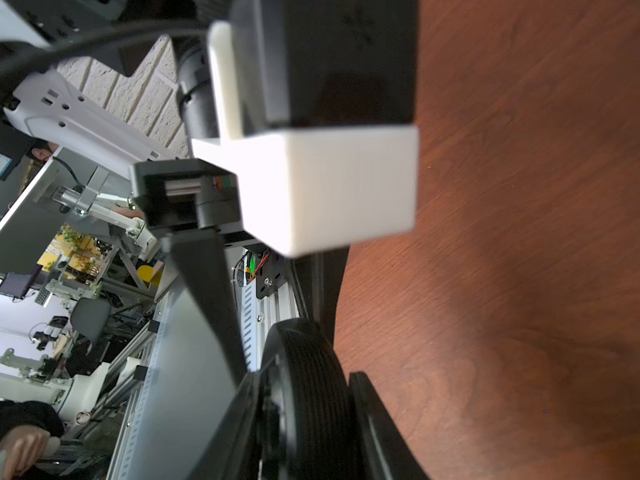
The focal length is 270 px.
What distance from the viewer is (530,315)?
0.599 feet

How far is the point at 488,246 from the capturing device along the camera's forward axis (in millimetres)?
220

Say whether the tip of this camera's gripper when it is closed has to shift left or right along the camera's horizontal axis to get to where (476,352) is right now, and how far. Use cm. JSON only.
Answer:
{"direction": "right", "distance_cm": 11.3}

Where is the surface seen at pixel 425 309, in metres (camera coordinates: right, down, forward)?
(0.090, 0.055, 0.235)

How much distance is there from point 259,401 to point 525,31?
1.288 feet

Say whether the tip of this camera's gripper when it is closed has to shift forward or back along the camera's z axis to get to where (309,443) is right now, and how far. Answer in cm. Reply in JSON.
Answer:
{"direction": "back", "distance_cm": 2.6}

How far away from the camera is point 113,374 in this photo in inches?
31.09

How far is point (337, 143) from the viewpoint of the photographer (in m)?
0.055

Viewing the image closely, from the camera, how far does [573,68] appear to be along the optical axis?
0.231 metres

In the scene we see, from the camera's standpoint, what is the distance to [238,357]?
0.134 m

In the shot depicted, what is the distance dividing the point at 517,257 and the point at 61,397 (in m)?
1.160

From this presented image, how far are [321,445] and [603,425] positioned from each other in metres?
0.167

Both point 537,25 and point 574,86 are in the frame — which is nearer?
point 574,86

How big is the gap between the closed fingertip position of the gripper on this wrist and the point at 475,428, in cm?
14.6

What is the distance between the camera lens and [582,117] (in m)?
0.210

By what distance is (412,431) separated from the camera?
203 millimetres

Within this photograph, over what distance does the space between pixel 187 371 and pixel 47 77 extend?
1.506 ft

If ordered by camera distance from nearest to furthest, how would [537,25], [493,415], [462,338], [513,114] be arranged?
1. [493,415]
2. [462,338]
3. [513,114]
4. [537,25]

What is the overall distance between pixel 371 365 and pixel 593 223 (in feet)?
0.619

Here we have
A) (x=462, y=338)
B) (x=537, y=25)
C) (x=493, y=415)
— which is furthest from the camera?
(x=537, y=25)

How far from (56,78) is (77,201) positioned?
66.6cm

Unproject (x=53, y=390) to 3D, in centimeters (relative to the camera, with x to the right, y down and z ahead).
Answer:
(-80.8, 42.6, 79.3)

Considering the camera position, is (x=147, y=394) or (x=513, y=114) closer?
(x=513, y=114)

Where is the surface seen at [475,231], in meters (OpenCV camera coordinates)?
(0.131, -0.007, 0.233)

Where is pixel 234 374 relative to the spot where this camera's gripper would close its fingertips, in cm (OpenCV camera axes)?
(-4.0, 1.3, 3.8)

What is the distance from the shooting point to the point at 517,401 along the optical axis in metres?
0.170

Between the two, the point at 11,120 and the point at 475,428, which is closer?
the point at 475,428
